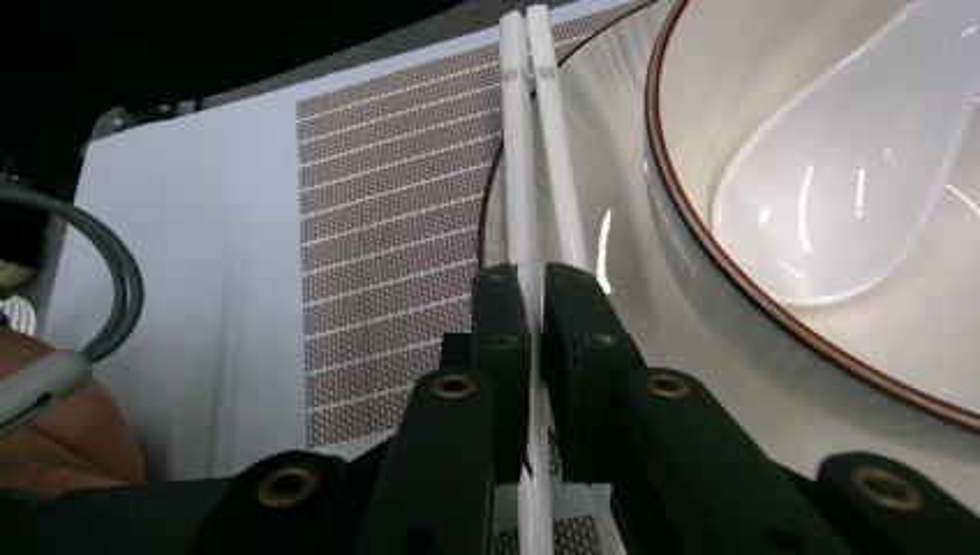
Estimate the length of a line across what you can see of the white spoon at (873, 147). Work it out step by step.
Real span ≈ 3.8 cm
Opposite edges: (812, 86), (933, 208)
Apparent span = √((933 - 812)² + (208 - 86)²) = 172 px
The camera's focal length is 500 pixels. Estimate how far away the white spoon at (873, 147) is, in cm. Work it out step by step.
Depth = focal length × real span / apparent span = 500 × 3.8 / 172 = 11.0 cm
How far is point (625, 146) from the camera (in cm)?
15.7
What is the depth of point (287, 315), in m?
0.180
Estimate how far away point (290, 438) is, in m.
0.160
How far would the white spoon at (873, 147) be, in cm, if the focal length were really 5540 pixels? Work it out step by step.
Depth = focal length × real span / apparent span = 5540 × 3.8 / 172 = 122.4 cm
